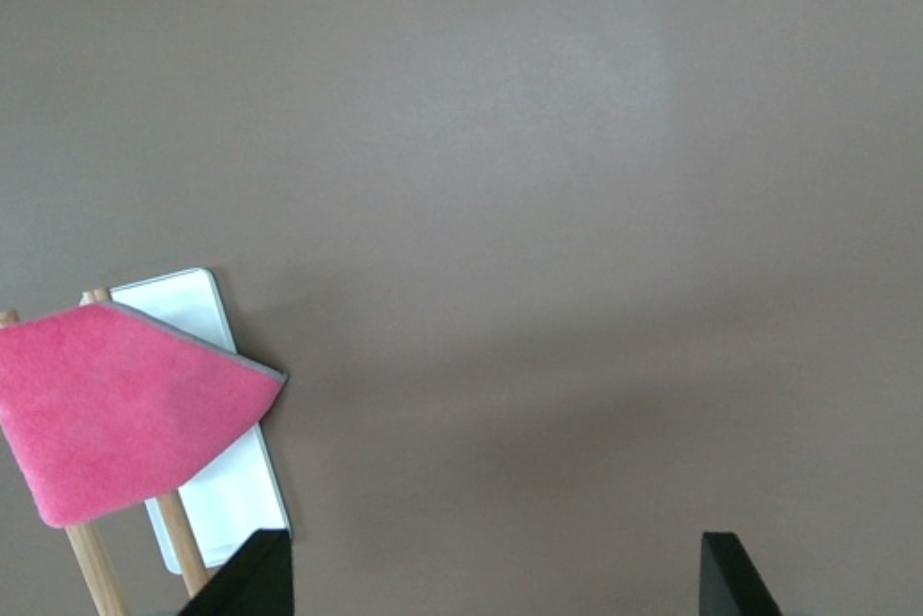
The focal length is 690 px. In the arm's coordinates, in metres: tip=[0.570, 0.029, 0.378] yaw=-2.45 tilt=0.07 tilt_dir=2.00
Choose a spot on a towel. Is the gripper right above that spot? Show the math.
Towel: pixel (120, 409)
Going straight down, the gripper lands at: (540, 287)
Offset right in the image: about -0.270 m
Offset up in the image: about -0.058 m
Image right, in the arm's axes = (cos(yaw), sin(yaw)) = (cos(-2.45), sin(-2.45)) = (-0.770, -0.638)
Image up, in the arm's axes = (-sin(yaw), cos(yaw)) = (0.638, -0.770)
Move = offset right * image right + offset up * image up = -0.270 * (-0.770, -0.638) + (-0.058) * (0.638, -0.770) = (0.171, 0.217) m
Goal = tip + move = (0.570, 0.029) + (0.171, 0.217) = (0.741, 0.246) m
Distance to move = sqrt(0.171^2 + 0.217^2) = 0.276 m
Lined up (within 0.02 m)? 0.276 >= 0.02, so no
